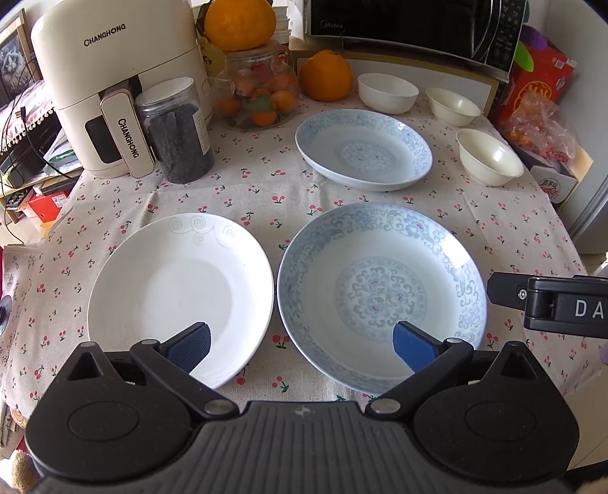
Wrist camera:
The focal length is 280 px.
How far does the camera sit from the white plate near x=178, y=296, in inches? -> approximately 9.2 in
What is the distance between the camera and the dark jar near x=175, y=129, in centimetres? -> approximately 26.7 cm
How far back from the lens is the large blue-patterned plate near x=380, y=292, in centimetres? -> approximately 23.2 cm
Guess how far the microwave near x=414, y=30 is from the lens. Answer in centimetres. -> approximately 35.8 cm
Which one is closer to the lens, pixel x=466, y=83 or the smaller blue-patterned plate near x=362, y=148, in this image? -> the smaller blue-patterned plate near x=362, y=148
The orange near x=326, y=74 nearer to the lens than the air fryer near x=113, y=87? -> no
